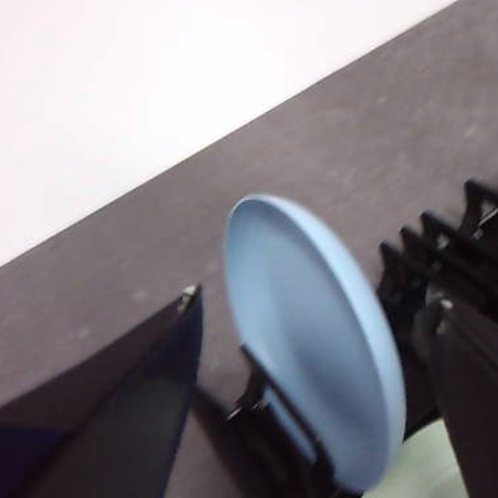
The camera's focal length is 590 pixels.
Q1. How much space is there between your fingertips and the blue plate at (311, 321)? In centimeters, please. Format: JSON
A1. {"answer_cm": 29.6}

